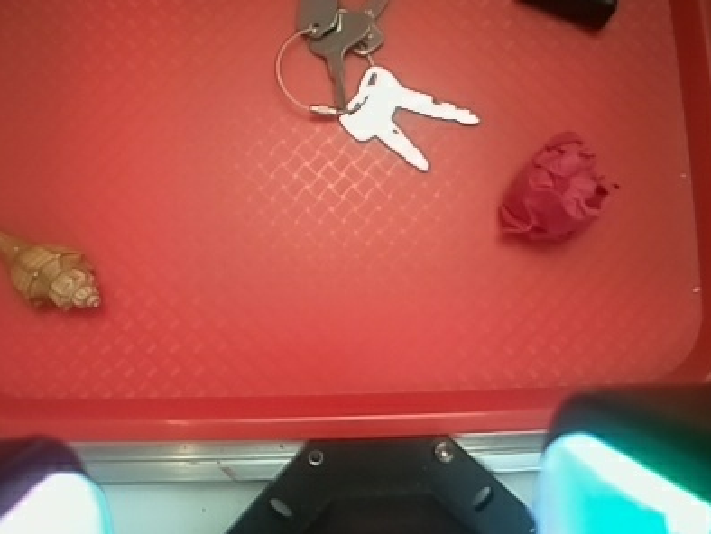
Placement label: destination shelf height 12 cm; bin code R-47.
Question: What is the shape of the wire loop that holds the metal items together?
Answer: A round ring

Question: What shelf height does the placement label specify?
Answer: The label specifies a shelf height of 12 cm.

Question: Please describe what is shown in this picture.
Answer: A view from a gripper shows a red textured tray holding a bunch of keys, a spiral seashell, a crumpled pinkish-red item and part of a black object.

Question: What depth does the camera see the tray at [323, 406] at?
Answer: 29.0 cm

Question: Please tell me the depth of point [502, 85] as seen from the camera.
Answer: 32.0 cm

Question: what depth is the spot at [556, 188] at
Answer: 29.8 cm

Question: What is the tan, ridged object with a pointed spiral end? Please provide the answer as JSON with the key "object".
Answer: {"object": "seashell"}

